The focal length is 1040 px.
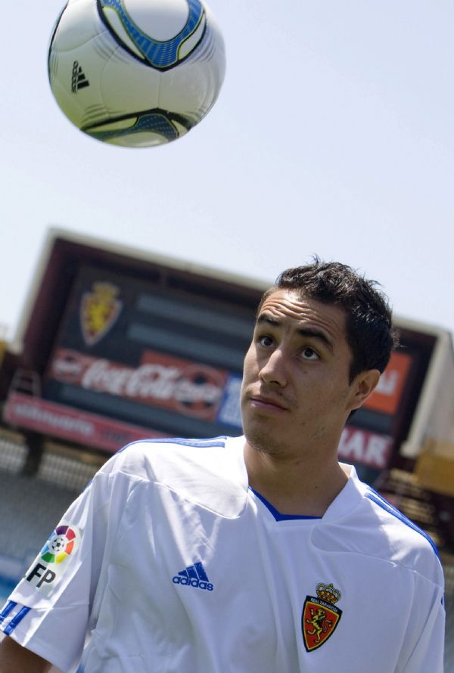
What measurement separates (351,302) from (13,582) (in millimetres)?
14478

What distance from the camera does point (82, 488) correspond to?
28156mm

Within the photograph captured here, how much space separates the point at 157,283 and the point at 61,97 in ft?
65.0

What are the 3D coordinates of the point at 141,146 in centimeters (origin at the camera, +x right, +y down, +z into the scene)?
(-38, -84, 457)

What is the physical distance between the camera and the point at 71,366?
23.6m

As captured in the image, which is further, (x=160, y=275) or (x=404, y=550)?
(x=160, y=275)

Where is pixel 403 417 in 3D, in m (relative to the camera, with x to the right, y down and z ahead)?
(3.92, 1.81, 23.06)

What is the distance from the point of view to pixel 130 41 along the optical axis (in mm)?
4281

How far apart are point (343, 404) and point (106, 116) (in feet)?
6.35

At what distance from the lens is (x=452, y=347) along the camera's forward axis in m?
23.1

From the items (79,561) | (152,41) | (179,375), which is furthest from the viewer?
(179,375)

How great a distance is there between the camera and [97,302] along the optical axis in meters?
23.9

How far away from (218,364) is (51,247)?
4904 millimetres

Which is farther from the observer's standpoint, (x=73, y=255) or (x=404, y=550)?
(x=73, y=255)

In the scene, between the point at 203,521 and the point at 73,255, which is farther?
the point at 73,255

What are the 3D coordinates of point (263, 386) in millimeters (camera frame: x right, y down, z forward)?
(101, 138, 2846)

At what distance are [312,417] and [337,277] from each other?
43 centimetres

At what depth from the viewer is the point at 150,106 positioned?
4.36 m

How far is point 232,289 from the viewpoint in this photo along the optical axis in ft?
78.2

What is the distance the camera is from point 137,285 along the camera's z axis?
24.0 metres

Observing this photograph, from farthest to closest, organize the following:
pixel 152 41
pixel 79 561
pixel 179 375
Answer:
1. pixel 179 375
2. pixel 152 41
3. pixel 79 561

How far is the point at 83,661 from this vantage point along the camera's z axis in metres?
2.75

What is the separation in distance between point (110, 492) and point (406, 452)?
776 inches
